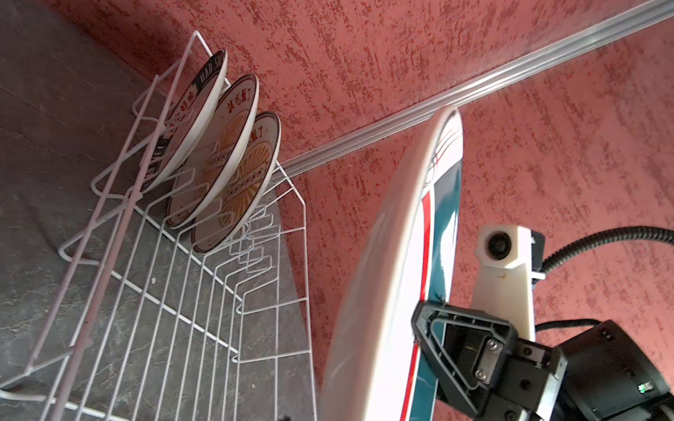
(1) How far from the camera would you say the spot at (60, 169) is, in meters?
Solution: 0.313 meters
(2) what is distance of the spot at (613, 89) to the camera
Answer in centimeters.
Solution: 79.0 centimeters
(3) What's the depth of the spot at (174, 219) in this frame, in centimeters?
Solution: 39.8 centimeters
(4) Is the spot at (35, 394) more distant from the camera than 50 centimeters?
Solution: nope
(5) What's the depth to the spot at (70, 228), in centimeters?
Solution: 30.1 centimeters
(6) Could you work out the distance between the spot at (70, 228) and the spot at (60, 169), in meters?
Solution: 0.057 meters
